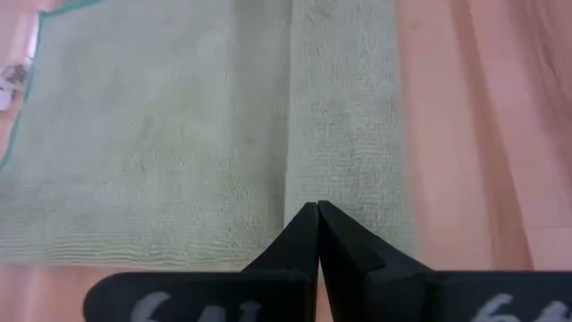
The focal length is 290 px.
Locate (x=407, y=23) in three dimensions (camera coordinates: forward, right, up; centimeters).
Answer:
(15.5, 6.5, 7.6)

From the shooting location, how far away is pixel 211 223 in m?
0.151

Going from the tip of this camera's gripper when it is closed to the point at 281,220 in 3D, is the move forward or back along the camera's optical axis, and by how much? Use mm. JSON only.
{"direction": "forward", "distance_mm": 31}

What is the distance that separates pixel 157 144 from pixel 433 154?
5.98 inches

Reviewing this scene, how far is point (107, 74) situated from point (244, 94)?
106 millimetres

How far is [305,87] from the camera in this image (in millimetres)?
154

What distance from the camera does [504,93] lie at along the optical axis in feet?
0.450

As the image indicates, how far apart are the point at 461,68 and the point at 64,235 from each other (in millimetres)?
239

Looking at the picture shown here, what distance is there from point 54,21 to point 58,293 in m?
0.200

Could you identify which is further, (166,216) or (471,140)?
(166,216)

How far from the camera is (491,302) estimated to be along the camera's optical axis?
1.39 inches

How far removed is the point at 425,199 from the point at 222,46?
5.60 inches

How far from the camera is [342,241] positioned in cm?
7.2

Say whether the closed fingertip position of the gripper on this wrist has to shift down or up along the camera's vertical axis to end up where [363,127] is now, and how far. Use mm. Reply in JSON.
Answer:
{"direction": "up", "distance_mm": 37}

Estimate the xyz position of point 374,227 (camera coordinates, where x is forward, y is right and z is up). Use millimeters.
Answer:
(123, 36, -27)

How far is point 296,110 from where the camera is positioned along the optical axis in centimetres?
15.2

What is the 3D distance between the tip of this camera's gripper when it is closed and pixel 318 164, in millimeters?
37

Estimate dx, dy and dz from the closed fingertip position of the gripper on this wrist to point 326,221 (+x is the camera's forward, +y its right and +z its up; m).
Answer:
(-0.023, 0.001, 0.002)

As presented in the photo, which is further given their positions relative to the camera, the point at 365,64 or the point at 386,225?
the point at 365,64

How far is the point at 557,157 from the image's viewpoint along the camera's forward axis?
123 millimetres

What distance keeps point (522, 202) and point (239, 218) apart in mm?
130

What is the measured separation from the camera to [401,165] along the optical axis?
0.440 ft

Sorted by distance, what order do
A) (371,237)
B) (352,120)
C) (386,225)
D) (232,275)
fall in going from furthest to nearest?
(352,120) → (386,225) → (371,237) → (232,275)

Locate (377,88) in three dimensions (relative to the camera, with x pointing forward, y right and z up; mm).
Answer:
(146, 45, 38)

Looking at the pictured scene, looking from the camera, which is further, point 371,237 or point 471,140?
point 471,140

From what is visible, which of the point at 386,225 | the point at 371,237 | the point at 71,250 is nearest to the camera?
the point at 371,237

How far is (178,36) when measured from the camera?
188mm
